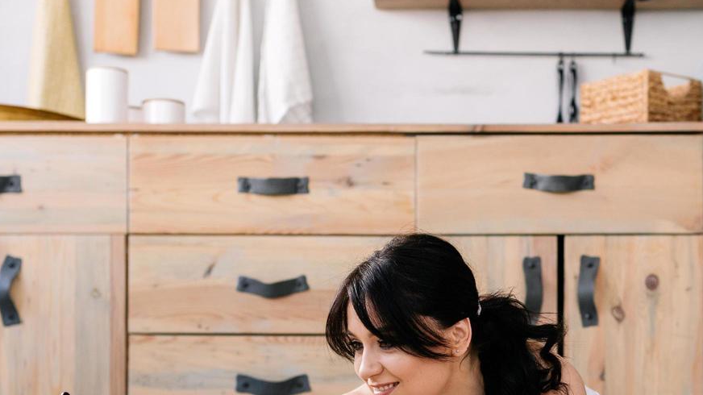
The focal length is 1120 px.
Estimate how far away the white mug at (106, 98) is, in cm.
297.9
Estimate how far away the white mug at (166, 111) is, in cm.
303.3
